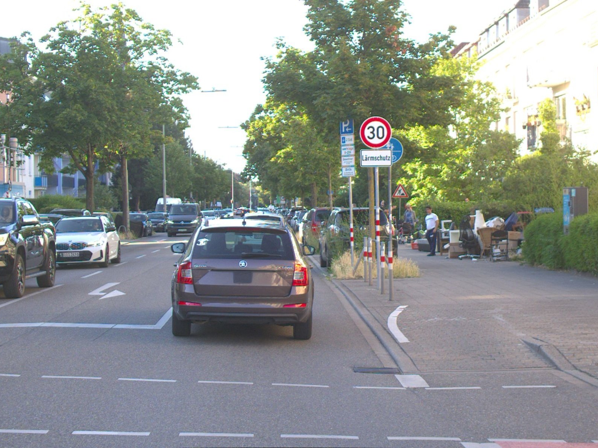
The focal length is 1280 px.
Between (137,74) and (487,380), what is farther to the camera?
(137,74)

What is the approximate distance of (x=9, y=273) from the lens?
72.3ft

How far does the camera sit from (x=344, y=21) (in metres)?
28.7

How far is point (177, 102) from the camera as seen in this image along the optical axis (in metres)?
55.8

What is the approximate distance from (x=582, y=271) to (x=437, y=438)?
19.5 metres

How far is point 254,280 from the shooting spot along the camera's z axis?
14635mm

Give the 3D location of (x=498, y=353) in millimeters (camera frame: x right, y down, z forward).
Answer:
(2226, 1438, 14356)

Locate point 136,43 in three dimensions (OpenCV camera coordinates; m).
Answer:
(-7.26, -8.05, 57.24)

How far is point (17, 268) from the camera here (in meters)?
22.0

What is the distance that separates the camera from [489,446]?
8637 millimetres

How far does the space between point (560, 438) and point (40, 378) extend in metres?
4.96

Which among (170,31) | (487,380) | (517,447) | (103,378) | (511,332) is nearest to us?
(517,447)

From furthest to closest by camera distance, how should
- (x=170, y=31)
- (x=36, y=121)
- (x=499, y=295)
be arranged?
1. (x=170, y=31)
2. (x=36, y=121)
3. (x=499, y=295)

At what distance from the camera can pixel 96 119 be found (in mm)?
53001

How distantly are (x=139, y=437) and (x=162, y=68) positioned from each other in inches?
1965

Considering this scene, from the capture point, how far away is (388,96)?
30.8 metres

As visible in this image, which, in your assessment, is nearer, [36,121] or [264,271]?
[264,271]

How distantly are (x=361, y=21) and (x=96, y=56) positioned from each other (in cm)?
2675

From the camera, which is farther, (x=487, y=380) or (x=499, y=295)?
(x=499, y=295)

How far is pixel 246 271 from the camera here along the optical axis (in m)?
14.5

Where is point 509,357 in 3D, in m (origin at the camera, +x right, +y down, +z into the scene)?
(2.32, 1.46, 14.18)

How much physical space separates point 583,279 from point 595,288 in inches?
110

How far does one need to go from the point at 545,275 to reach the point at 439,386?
52.7ft
